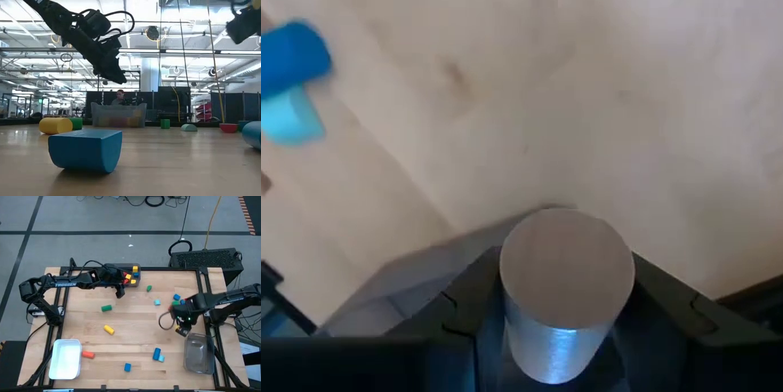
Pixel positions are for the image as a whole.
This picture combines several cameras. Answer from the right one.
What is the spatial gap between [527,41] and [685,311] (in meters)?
0.173

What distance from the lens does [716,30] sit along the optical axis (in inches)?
7.25

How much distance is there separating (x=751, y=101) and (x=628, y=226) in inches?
3.91

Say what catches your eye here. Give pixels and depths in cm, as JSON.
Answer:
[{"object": "pale cylinder block", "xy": [564, 290], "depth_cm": 7.8}]

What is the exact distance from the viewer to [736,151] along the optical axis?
0.208 metres

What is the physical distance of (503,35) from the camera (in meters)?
0.202

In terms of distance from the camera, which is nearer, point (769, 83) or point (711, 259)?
point (769, 83)

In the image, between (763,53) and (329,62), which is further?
(329,62)

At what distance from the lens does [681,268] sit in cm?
24.7

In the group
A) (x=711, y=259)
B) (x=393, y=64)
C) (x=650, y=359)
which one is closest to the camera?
(x=650, y=359)

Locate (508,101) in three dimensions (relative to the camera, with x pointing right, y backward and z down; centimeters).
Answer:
(-0.8, -21.8, -5.5)

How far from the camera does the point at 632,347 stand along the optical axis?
84 mm

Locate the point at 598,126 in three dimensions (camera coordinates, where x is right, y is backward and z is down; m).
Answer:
(0.044, -0.215, -0.041)

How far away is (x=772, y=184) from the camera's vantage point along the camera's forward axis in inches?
8.35

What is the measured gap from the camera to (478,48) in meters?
0.207

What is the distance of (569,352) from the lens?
8.4 centimetres

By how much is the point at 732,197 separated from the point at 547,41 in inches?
5.57

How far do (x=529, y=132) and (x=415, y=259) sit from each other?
13.5 centimetres
